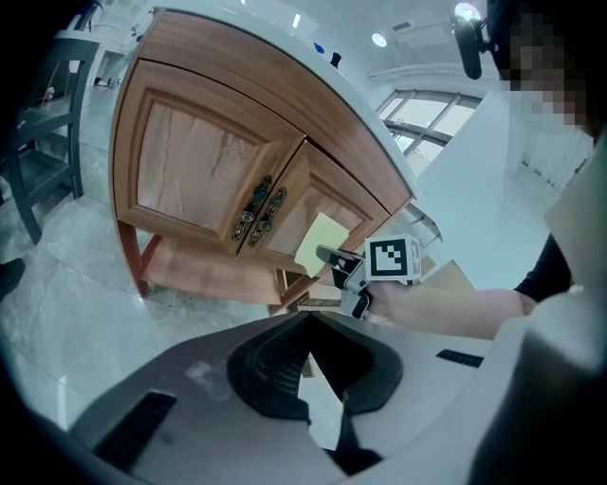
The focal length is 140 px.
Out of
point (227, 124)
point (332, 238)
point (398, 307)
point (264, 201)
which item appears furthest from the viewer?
point (332, 238)

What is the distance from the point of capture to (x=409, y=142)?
2.64 metres

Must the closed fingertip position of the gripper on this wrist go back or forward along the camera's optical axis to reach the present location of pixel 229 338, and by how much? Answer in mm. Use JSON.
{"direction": "back", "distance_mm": 47}

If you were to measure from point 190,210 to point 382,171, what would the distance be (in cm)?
35.7

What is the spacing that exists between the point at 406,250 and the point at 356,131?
189 millimetres

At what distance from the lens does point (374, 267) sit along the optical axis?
0.19m

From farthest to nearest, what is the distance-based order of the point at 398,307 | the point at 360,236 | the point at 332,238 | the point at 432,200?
the point at 432,200 → the point at 360,236 → the point at 332,238 → the point at 398,307

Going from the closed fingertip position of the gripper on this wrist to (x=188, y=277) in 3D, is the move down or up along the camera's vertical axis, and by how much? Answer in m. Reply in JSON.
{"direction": "down", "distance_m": 0.071}

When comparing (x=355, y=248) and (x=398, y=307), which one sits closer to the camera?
(x=398, y=307)

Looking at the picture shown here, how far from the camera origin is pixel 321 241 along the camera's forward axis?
12.10 inches

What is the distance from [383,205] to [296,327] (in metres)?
0.31

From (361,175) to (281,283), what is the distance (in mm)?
552

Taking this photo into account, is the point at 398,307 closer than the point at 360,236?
Yes

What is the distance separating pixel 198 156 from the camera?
0.520 feet

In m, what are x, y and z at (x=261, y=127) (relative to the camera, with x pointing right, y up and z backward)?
(-0.058, 0.148, -0.153)

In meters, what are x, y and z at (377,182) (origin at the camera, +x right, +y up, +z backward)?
(0.140, 0.116, -0.252)

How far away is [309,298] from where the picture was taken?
2.145ft

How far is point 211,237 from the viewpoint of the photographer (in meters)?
0.25

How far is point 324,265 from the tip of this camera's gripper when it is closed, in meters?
0.20

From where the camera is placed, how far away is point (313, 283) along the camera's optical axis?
47.9 centimetres

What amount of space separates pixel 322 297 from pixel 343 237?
503 millimetres

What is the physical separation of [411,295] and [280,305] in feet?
1.77

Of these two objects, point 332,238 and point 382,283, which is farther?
point 332,238

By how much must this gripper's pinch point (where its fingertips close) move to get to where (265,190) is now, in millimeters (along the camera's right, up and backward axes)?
(-72, 133, -104)

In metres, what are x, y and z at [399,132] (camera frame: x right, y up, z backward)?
(2.510, 2.942, -2.881)

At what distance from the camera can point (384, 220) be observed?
333 mm

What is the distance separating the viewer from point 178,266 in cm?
40.5
